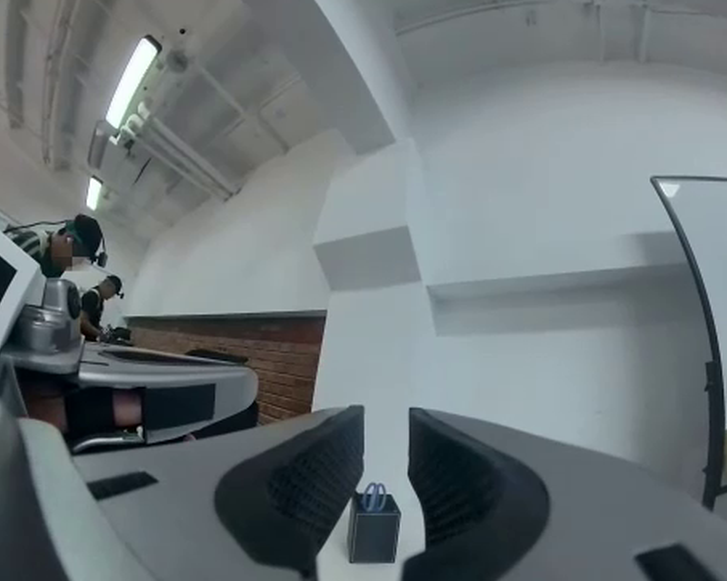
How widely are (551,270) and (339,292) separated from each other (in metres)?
0.786

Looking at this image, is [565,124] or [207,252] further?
[207,252]

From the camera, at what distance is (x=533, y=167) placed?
799mm

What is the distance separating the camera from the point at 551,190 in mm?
726

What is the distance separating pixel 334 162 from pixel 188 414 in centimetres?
180.3

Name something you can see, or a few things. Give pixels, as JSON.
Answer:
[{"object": "scissors", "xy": [374, 493]}, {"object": "container", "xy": [374, 528]}]

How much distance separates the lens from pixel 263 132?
2012 mm

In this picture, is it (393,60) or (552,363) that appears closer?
(552,363)

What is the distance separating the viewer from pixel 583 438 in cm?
51.5

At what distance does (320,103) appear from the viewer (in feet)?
2.848

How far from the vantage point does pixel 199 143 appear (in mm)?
2256

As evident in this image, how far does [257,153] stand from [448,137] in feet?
6.676

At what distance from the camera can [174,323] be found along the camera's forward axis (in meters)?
2.316

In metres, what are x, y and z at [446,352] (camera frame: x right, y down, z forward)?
(0.310, 0.235, 0.863)

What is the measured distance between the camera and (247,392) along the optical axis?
13.0cm

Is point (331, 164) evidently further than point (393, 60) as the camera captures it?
Yes

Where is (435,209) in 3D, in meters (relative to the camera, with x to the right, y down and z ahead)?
(0.300, -0.343, 0.959)

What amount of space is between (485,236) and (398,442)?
0.749 metres
